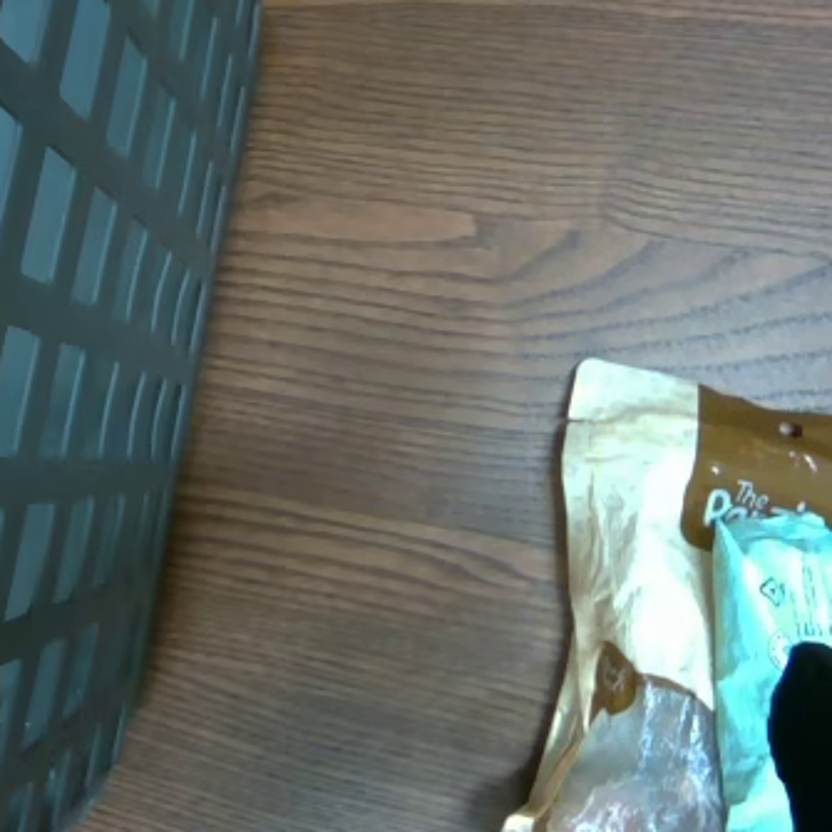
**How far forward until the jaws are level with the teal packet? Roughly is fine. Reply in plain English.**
125 millimeters in the pointing direction.

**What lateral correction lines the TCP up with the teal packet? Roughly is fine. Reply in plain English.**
Around 138 millimeters right.

